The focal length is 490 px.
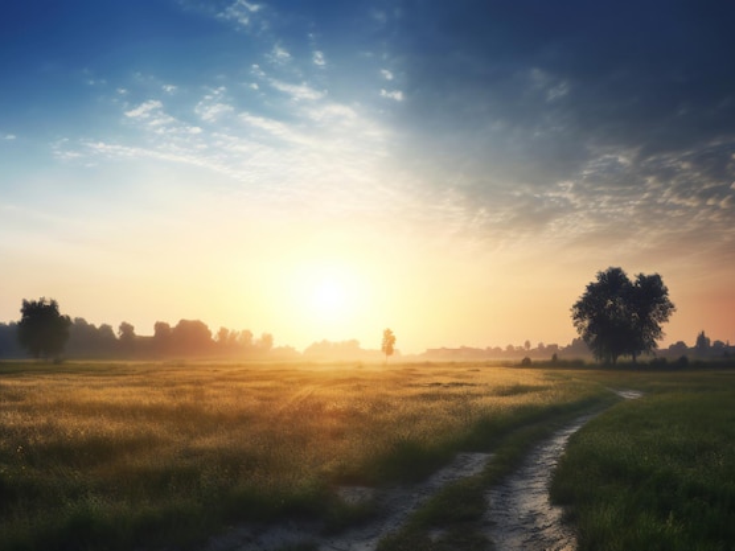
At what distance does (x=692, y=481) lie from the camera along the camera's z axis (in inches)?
439

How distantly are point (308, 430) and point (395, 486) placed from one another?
5.53m

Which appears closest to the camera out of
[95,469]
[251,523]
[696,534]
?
[696,534]

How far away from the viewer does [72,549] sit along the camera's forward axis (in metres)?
8.73

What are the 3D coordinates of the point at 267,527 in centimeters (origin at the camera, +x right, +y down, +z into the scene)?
(-215, 545, 1046)

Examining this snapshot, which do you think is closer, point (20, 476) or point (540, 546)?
point (540, 546)

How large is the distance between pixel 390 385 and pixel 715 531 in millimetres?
36223

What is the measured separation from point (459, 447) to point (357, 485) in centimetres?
594

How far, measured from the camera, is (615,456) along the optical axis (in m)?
14.3

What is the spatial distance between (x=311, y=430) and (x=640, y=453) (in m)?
10.9

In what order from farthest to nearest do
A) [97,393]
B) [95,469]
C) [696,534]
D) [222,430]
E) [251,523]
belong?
[97,393] → [222,430] → [95,469] → [251,523] → [696,534]

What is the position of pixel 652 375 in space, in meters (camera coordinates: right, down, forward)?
(39.82, 14.17, 69.44)

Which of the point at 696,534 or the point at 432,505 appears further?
the point at 432,505

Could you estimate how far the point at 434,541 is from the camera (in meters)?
9.93

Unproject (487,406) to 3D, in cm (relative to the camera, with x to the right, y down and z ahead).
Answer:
(654, 721, 2696)

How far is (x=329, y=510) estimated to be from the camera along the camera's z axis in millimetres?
11286

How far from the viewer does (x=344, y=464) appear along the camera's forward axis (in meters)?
14.1

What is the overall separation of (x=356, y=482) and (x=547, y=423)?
15132 mm

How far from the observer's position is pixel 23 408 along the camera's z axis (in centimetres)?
2132

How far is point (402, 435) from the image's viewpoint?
17.1 m

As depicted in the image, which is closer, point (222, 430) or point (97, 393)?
point (222, 430)

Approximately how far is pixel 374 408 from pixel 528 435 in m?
7.44

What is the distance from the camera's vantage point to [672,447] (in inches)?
636
